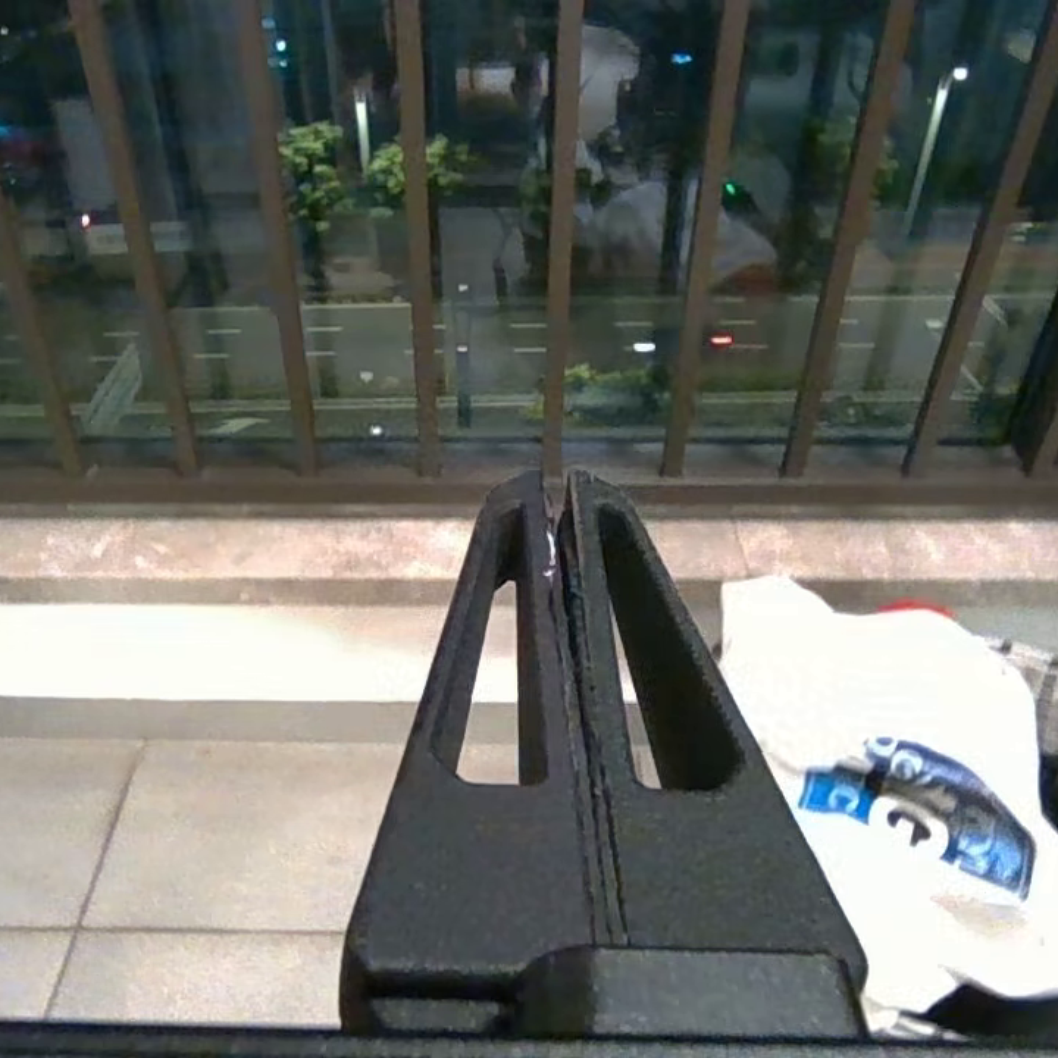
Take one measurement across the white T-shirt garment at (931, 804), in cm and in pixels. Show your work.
Real size ~ 26.8 cm
Endpoints: (852, 614), (1012, 996)
Apparent size = sqrt((1012 - 852)**2 + (996 - 614)**2) = 414 px
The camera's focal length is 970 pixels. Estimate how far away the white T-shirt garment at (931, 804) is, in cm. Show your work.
Distance = focal length * real size / apparent size = 970 * 26.8 / 414 = 62.8 cm
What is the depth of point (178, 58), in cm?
77.4
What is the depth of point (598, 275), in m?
0.89
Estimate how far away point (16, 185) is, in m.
0.85
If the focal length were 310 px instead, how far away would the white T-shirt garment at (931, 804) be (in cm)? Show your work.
Distance = focal length * real size / apparent size = 310 * 26.8 / 414 = 20.1 cm
